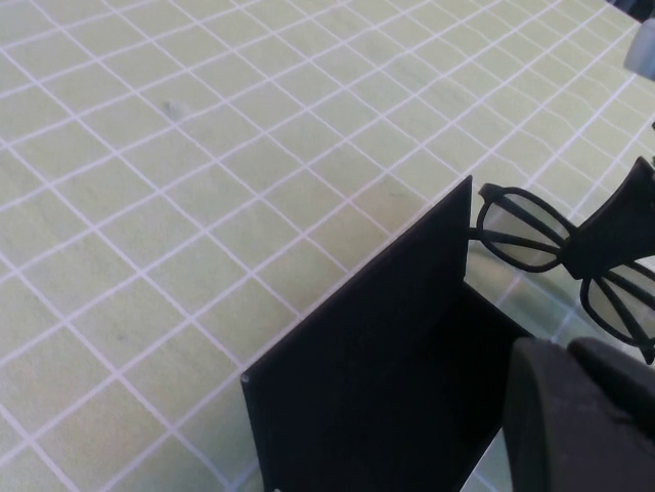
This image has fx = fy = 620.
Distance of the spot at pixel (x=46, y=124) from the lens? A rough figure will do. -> 41 cm
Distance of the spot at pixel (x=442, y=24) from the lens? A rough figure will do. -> 61 cm
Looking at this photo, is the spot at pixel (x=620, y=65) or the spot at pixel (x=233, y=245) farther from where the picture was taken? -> the spot at pixel (x=620, y=65)
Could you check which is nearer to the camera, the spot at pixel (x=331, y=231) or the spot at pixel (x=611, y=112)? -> the spot at pixel (x=331, y=231)
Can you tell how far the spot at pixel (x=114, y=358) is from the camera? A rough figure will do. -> 31 cm
